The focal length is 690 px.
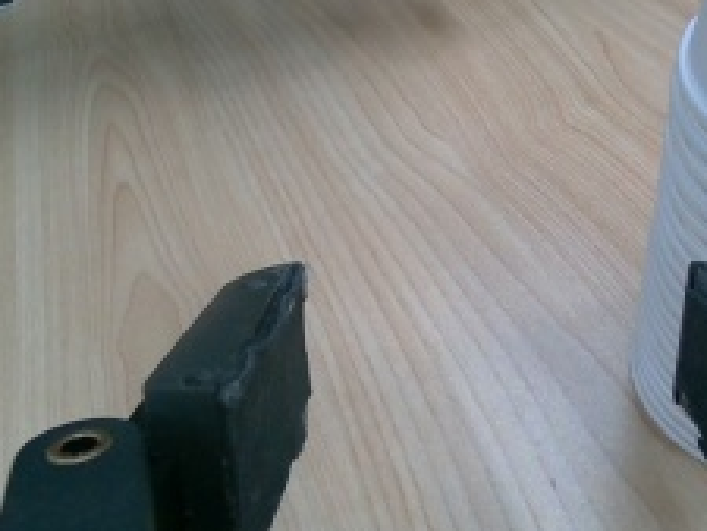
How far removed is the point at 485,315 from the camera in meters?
0.219

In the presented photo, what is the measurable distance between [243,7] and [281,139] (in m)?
0.130

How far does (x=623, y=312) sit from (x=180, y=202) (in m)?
0.181

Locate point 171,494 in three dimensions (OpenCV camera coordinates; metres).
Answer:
(-0.018, 0.023, 0.070)

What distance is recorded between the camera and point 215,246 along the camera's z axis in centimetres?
27.0

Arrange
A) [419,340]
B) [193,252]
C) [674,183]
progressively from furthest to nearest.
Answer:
[193,252]
[419,340]
[674,183]

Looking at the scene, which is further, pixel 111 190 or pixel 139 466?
pixel 111 190

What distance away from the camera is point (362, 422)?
0.204 metres

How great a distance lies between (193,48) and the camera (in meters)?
0.375

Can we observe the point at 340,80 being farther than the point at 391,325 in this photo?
Yes

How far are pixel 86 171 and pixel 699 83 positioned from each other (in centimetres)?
27.3

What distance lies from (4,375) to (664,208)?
222 millimetres

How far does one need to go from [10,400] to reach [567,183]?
8.18 inches

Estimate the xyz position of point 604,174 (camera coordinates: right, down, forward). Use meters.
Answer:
(0.095, -0.034, 0.249)

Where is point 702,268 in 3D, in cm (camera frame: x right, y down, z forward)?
(4.9, 0.0, 9.1)

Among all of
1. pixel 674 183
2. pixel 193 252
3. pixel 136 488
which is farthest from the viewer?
pixel 193 252

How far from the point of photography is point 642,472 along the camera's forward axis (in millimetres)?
173

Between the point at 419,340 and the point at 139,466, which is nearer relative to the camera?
the point at 139,466

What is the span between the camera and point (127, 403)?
0.229 m

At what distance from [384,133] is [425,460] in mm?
151

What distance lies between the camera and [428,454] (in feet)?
0.629

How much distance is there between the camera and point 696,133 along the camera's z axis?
4.58 inches

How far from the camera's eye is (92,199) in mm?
306
